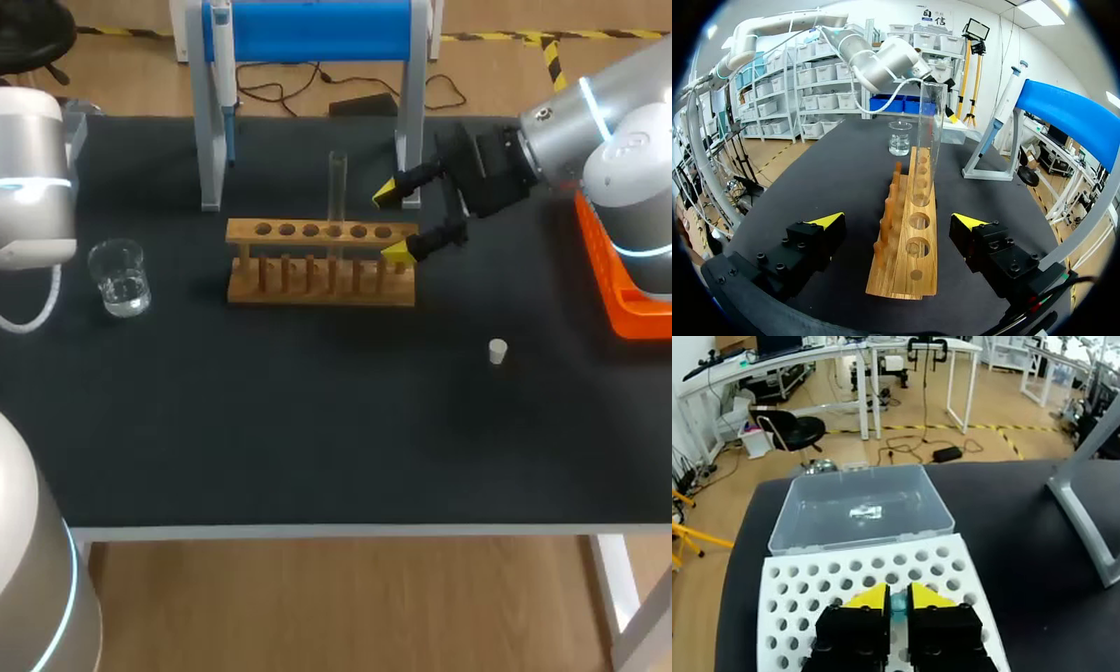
Taking depth into account, the point at <769, 462> and the tip box at <800, 597> are 1.79 m apart.
The tip box at <800, 597> has a depth from the camera of 0.11 m.
Of the point at <989, 419> and the point at <983, 380>, the camera is closer to the point at <989, 419>.
